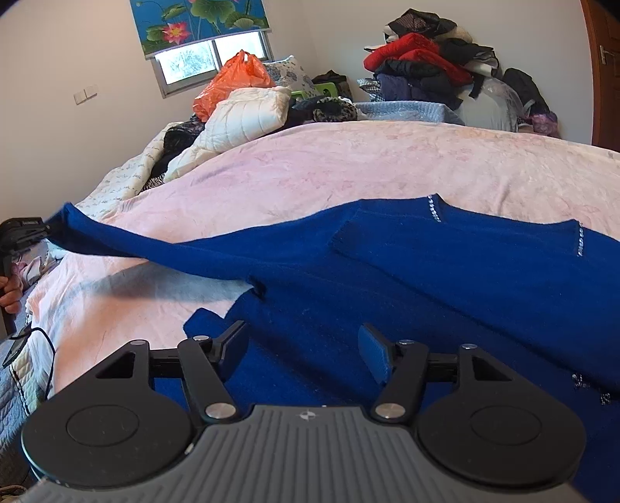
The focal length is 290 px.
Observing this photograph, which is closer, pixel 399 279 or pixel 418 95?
pixel 399 279

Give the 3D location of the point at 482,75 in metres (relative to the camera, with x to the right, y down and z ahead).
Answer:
(1.132, -1.192, 1.328)

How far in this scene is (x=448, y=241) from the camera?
25.6 centimetres

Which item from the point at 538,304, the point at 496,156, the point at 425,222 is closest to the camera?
the point at 538,304

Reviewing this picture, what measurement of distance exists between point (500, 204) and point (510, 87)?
1.88 metres

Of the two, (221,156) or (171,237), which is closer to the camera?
(171,237)

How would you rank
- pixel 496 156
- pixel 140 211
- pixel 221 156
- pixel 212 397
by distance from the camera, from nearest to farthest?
pixel 212 397, pixel 496 156, pixel 140 211, pixel 221 156

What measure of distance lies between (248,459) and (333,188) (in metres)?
0.41

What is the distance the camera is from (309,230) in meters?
0.33

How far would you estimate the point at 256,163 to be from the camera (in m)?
0.62

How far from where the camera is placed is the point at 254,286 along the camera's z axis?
0.26 metres

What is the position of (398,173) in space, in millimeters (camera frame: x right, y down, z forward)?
(144, -137, 427)

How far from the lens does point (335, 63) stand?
2439 millimetres

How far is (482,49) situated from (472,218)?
2019 mm

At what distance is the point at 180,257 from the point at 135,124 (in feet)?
6.96

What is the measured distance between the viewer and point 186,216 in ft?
1.60

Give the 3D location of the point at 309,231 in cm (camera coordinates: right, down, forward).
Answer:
(0.3, -3.2, 32.7)

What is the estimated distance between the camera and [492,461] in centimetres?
3.6

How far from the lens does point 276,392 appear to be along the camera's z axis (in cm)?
15.0

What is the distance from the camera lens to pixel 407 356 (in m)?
0.08

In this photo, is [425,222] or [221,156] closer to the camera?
[425,222]

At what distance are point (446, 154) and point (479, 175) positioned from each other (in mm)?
108

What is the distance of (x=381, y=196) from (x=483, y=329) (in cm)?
24.7
